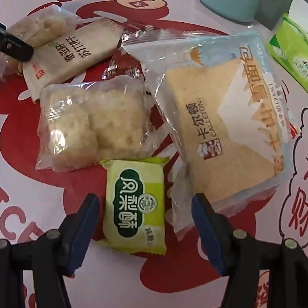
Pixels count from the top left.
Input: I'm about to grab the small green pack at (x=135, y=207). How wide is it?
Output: 38 millimetres.
